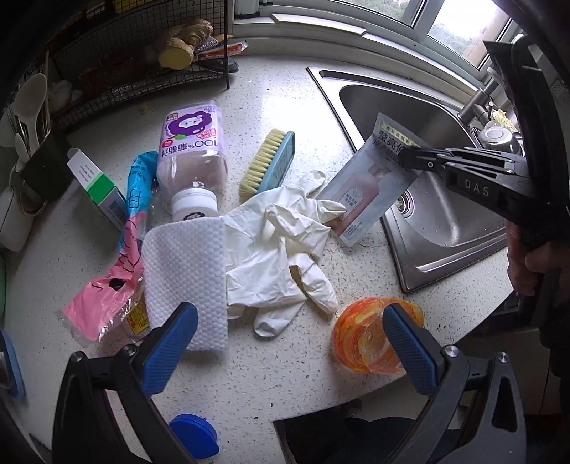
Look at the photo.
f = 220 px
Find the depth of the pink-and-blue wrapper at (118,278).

5.0 inches.

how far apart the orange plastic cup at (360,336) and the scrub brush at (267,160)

6.4 inches.

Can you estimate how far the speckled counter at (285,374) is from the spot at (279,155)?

7.6 inches.

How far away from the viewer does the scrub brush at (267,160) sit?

7.4 inches.

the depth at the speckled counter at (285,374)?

6.3 inches.

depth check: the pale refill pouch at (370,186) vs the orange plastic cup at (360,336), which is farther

The pale refill pouch.

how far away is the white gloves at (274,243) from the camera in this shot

6.8 inches.

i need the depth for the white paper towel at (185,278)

5.5 inches.

